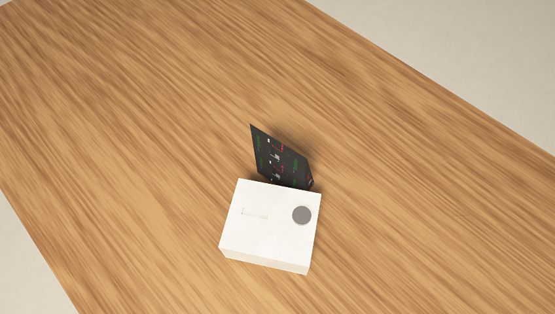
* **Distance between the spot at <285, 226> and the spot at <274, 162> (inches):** 3.7
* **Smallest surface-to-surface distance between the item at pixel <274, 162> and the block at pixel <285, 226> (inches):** 0.3
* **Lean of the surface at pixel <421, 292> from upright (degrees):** 90
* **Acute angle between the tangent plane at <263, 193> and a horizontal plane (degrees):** 0
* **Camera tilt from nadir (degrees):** 28
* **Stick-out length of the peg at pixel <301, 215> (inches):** 0.3
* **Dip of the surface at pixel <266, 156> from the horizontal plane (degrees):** 90
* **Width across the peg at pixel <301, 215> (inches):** 1.1
